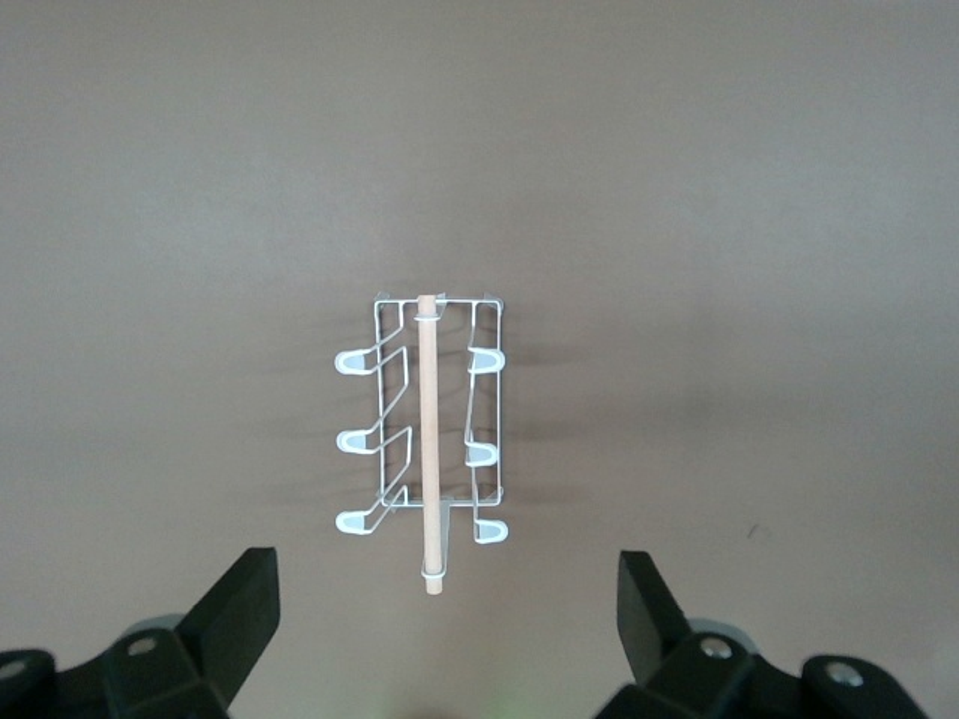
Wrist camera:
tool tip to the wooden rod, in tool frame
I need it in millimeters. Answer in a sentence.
Using the gripper's own axes, the move from the fingertips to the wooden rod is 33mm left, 87mm up and 291mm forward.
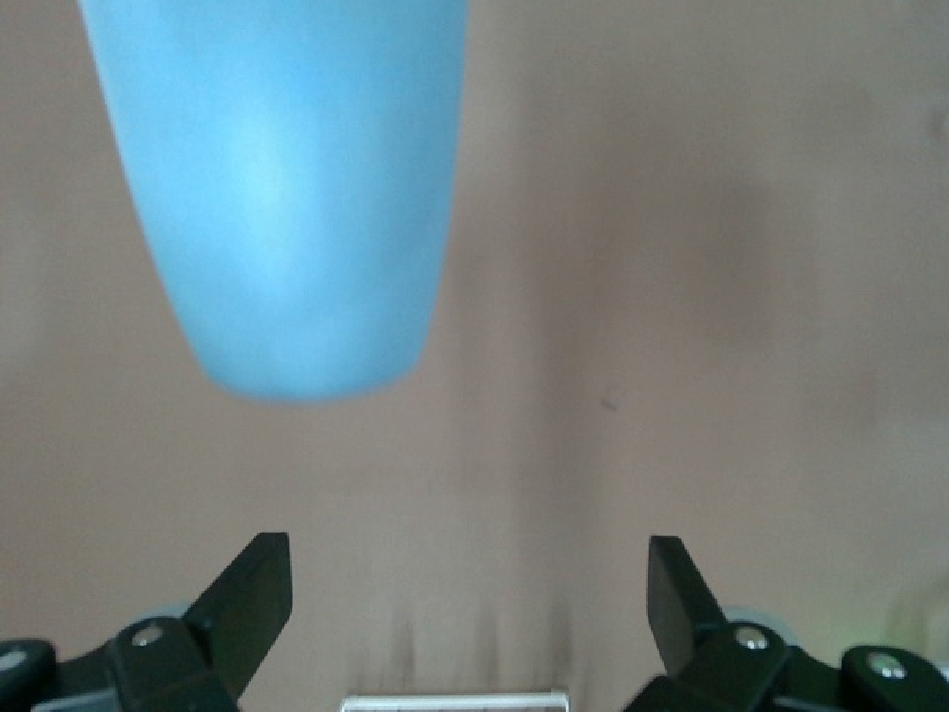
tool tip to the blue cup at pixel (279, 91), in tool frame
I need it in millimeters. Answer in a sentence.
Using the gripper's own axes, the move from the fingertips to the blue cup is 48mm left, 127mm up and 3mm forward.
